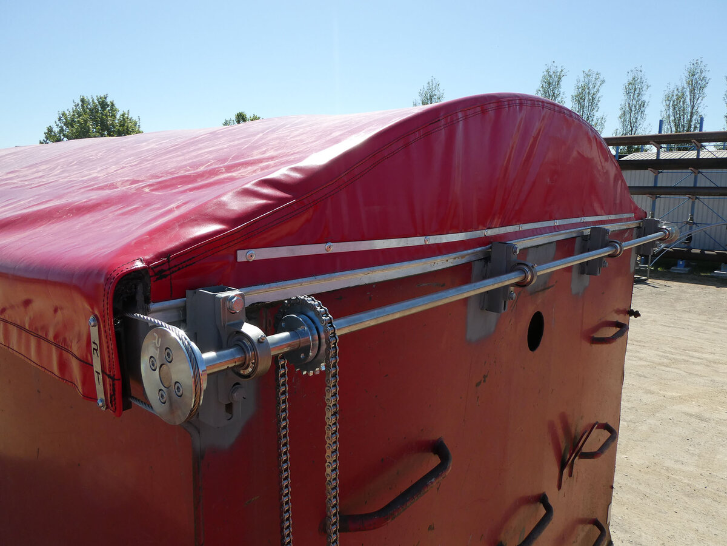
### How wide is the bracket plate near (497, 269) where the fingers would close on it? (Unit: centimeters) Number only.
7.3

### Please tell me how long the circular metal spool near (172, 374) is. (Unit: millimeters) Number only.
138

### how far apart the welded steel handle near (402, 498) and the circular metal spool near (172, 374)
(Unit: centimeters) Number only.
73.8

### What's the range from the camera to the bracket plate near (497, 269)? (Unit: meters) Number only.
1.791

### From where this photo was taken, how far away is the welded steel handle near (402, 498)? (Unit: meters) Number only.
1.521

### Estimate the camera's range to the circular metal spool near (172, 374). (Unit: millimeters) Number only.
980

